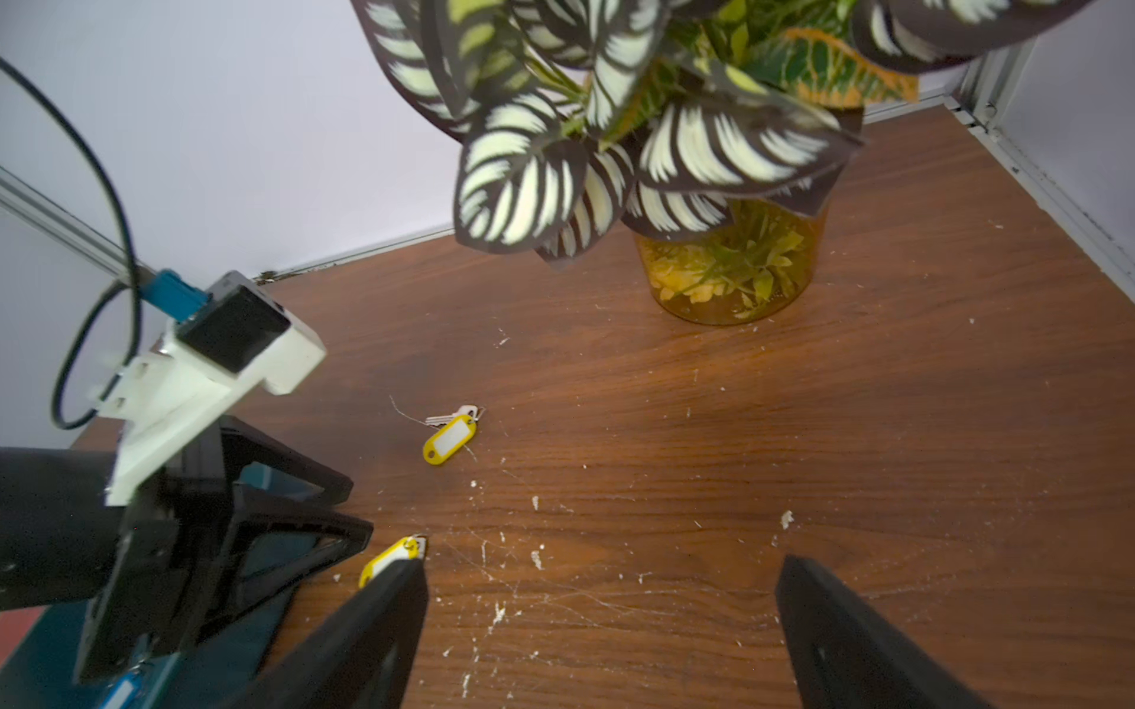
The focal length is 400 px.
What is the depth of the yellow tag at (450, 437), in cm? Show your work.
Physical size ~ 5.2 cm
Edges: (425, 459), (473, 419)
Size in the image = sqrt((473 - 425)**2 + (459 - 419)**2) = 62 px
Depth = focal length * physical size / size in the image = 400 * 5.2 / 62 = 33.5 cm
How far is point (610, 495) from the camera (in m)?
0.278
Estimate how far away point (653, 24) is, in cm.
10.2
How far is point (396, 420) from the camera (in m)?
0.387
